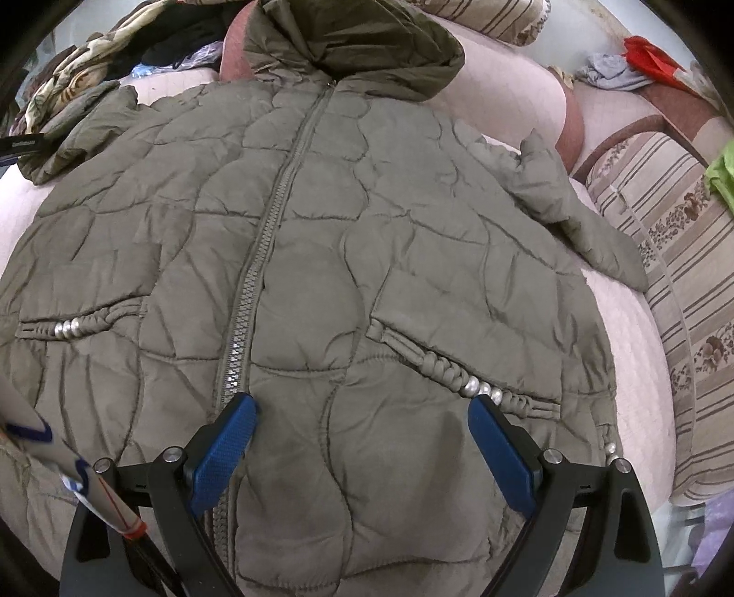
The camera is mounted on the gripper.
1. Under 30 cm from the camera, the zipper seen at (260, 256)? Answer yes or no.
yes
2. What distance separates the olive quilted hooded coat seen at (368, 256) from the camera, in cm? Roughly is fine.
16
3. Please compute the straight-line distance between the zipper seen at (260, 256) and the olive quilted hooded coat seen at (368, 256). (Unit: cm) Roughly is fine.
6
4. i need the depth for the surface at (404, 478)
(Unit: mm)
105
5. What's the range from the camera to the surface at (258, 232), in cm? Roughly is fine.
16
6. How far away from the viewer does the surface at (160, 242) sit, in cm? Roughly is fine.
13
